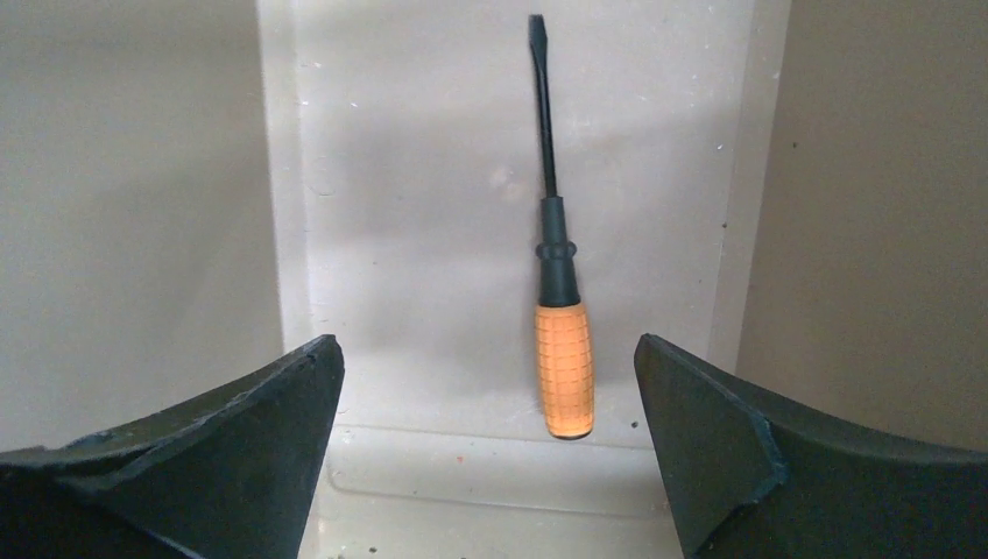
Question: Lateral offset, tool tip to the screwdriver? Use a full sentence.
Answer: The side offset from the fingertips to the screwdriver works out to 28mm right.

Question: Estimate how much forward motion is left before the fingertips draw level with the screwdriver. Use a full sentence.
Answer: To be level with the screwdriver, the gripper must still advance 21mm.

